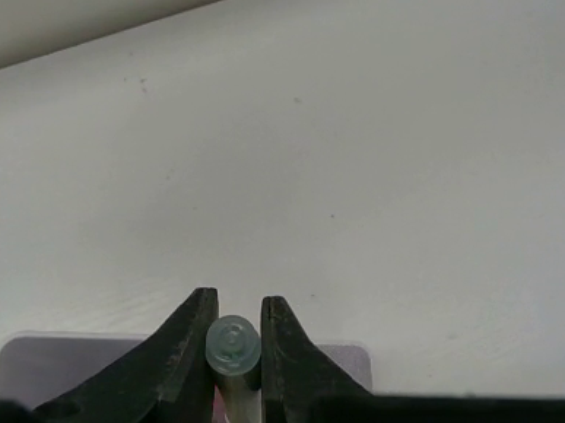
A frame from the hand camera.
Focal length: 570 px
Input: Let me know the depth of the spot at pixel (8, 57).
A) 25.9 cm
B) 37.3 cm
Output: B
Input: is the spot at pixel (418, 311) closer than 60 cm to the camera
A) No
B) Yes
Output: B
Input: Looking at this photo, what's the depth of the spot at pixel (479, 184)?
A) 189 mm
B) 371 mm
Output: B
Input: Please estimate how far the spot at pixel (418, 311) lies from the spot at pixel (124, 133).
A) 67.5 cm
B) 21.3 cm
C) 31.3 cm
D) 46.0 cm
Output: B
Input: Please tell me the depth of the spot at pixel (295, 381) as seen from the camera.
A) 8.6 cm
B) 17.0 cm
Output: A
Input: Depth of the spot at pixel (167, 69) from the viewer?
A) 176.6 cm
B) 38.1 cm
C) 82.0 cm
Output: B
